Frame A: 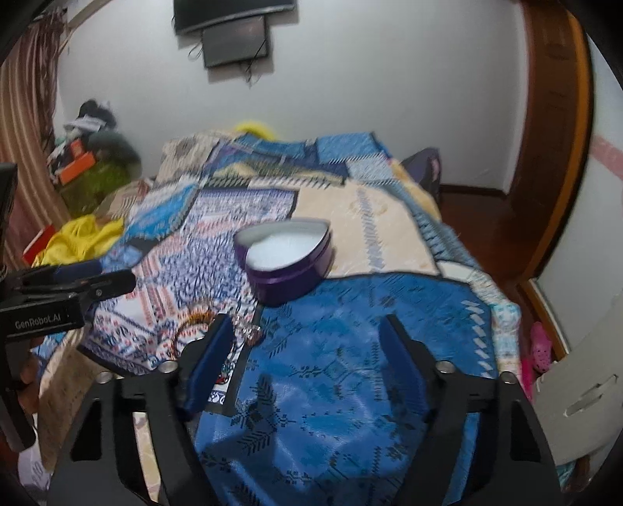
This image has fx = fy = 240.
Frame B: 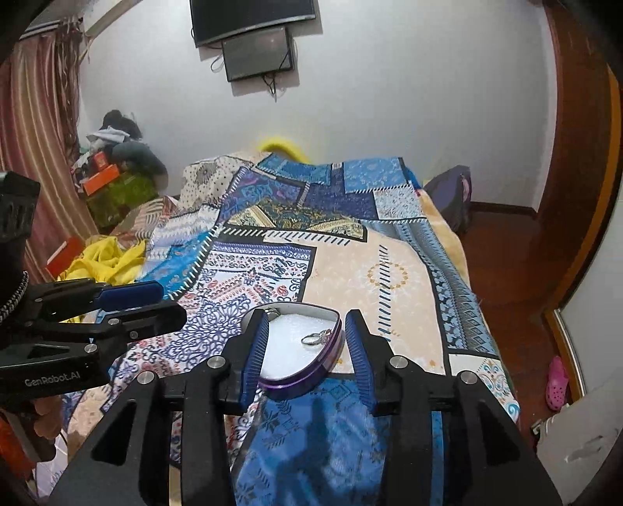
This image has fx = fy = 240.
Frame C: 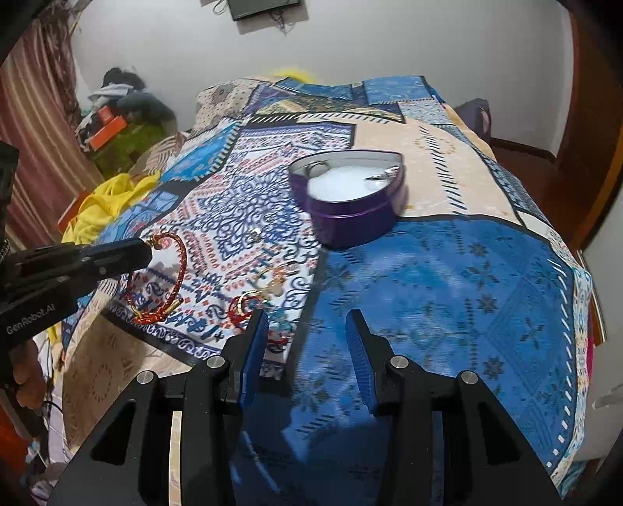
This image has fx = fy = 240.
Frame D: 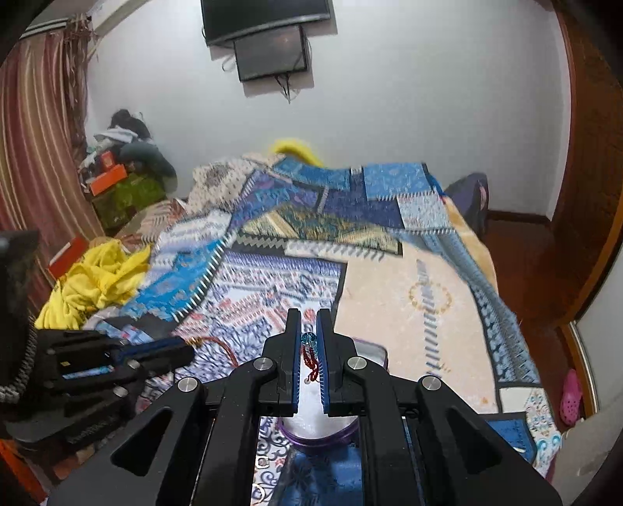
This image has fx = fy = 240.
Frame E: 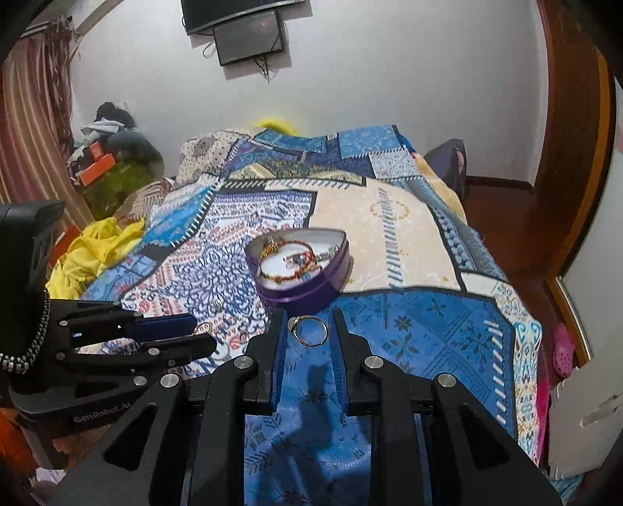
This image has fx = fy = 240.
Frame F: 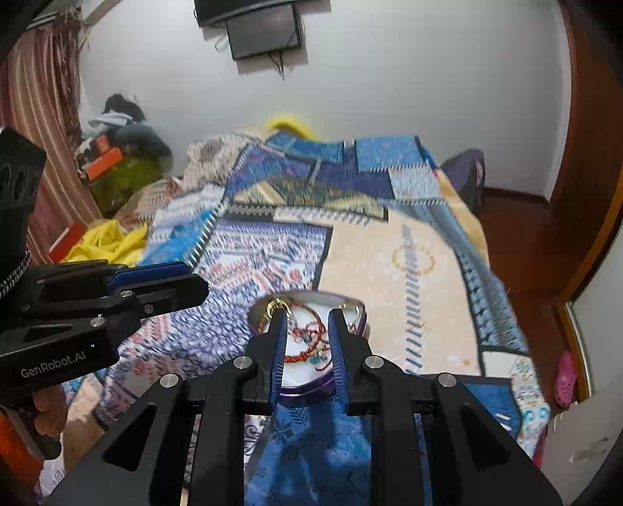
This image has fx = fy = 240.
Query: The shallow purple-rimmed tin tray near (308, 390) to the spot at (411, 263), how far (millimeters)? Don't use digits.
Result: one hundred eighty-three millimetres
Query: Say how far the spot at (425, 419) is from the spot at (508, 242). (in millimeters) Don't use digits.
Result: one thousand five hundred twenty-four millimetres
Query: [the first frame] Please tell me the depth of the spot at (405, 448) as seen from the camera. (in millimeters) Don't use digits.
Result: ninety-seven millimetres
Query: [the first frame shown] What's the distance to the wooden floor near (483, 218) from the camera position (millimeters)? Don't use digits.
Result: one thousand three hundred seventy-four millimetres
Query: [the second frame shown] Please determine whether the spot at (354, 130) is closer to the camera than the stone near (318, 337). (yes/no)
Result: no
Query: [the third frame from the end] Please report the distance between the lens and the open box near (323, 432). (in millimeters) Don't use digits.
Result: one hundred twenty-five millimetres
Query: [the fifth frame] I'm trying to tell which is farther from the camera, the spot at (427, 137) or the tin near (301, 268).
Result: the spot at (427, 137)
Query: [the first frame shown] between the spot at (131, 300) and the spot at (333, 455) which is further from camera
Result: the spot at (131, 300)
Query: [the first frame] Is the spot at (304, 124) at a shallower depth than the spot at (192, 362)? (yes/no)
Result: no
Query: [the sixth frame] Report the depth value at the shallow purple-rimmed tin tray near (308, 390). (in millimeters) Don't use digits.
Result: one hundred forty-five millimetres
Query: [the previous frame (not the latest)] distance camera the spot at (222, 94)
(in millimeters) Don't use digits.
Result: one thousand two hundred nine millimetres
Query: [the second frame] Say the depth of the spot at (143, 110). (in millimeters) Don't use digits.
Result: one thousand two hundred forty-five millimetres
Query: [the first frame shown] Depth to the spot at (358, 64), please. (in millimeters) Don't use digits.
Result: one thousand fifty-seven millimetres
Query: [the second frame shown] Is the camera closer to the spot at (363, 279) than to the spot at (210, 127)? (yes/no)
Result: yes
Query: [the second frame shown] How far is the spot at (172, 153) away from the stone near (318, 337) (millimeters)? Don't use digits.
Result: one thousand eight hundred twelve millimetres
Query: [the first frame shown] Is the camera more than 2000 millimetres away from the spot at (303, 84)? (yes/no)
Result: no
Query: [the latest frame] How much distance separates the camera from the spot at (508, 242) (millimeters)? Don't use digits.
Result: one thousand thirty-two millimetres
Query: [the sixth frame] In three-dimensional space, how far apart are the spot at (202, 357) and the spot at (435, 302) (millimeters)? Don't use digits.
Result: two hundred thirty-four millimetres
